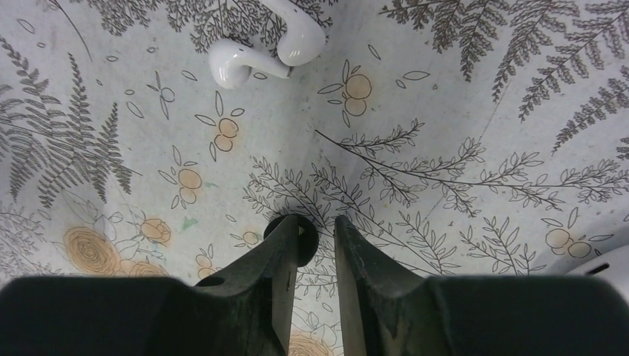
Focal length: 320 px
**Question:** What's the distance to the spot at pixel [578, 325] from the camera position in inches? Answer in a sentence.
**Answer:** The spot at pixel [578, 325] lies at roughly 1.2 inches from the camera.

**Question:** Depth of the spot at pixel [269, 39] from the viewer in inches? Answer in a sentence.
**Answer:** The z-distance from the camera to the spot at pixel [269, 39] is 5.0 inches.

**Question:** Relative to the camera, is the spot at pixel [84, 246] nearer than the spot at pixel [299, 271]? Yes or no?
**Answer:** no

**Question:** is the spot at pixel [39, 99] nearer to camera compared to the spot at pixel [280, 93]
Yes or no?
**Answer:** no

**Question:** What depth does the camera see the spot at pixel [368, 204] at in inches? Answer in a sentence.
**Answer:** Looking through the camera, the spot at pixel [368, 204] is about 5.8 inches away.

**Question:** Distance, the spot at pixel [280, 93] to the spot at pixel [269, 39] in inches? Answer in a sentence.
**Answer:** The straight-line distance between the spot at pixel [280, 93] and the spot at pixel [269, 39] is 0.8 inches.

**Question:** From the spot at pixel [578, 325], how far is the spot at pixel [299, 271] in inches? Reply in plain English.
**Answer:** Straight-line distance, the spot at pixel [578, 325] to the spot at pixel [299, 271]: 5.8 inches.

